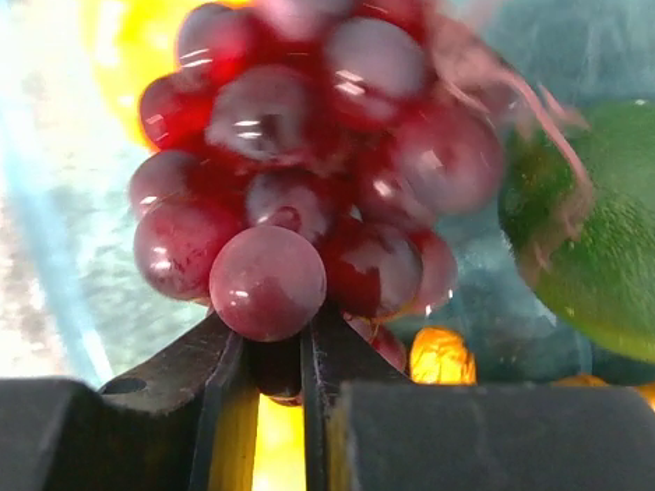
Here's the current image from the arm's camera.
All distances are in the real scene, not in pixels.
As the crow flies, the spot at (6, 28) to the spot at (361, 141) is 25 centimeters.
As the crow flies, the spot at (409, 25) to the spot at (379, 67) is 2 centimeters.
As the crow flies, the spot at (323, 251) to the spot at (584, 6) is 14 centimeters.
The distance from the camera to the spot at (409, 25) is 12 centimeters.
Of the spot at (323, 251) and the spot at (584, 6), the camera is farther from the spot at (584, 6).
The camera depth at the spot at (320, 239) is 11 centimeters.
